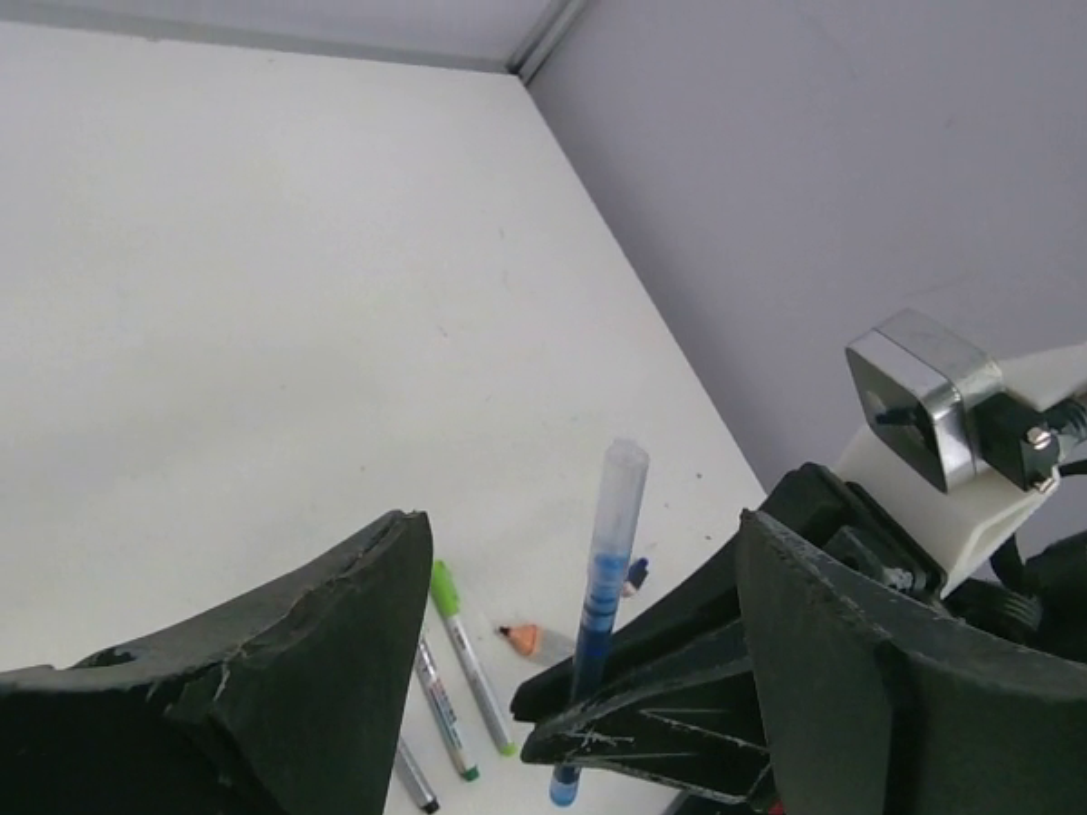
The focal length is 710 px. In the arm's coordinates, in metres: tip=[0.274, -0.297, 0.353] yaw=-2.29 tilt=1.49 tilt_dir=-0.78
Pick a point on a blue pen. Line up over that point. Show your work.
Blue pen: pixel (609, 542)
Spot straight below the gripper: (198, 755)
Error right in the image ≈ 0.029 m
Error up in the image ≈ 0.015 m
Image right, in the arm's axes = (cos(yaw), sin(yaw)) = (cos(-2.29), sin(-2.29)) = (-0.659, -0.752)
Image up, in the arm's axes = (-sin(yaw), cos(yaw)) = (0.752, -0.659)
Move = error right × image right + error up × image up = 0.029 × (-0.659, -0.752) + 0.015 × (0.752, -0.659) = (-0.008, -0.032) m
Goal = tip + move = (0.274, -0.297) + (-0.008, -0.032) = (0.266, -0.329) m
Length of the move = √((-0.008)² + (-0.032)²) = 0.033 m
Lined up before the move (within 0.02 m)? 0.033 ≥ 0.02, so no
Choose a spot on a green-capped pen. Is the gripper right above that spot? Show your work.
Green-capped pen: pixel (444, 596)
Spot straight below the gripper: (198, 755)
Error right in the image ≈ 0.123 m
Error up in the image ≈ 0.114 m
Image right, in the arm's axes = (cos(yaw), sin(yaw)) = (cos(-2.29), sin(-2.29)) = (-0.659, -0.752)
Image up, in the arm's axes = (-sin(yaw), cos(yaw)) = (0.752, -0.659)
Move = error right × image right + error up × image up = 0.123 × (-0.659, -0.752) + 0.114 × (0.752, -0.659) = (0.005, -0.168) m
Goal = tip + move = (0.274, -0.297) + (0.005, -0.168) = (0.279, -0.465) m
Length of the move = √(0.005² + (-0.168)²) = 0.168 m
Lined up (within 0.02 m)? 0.168 ≥ 0.02, so no
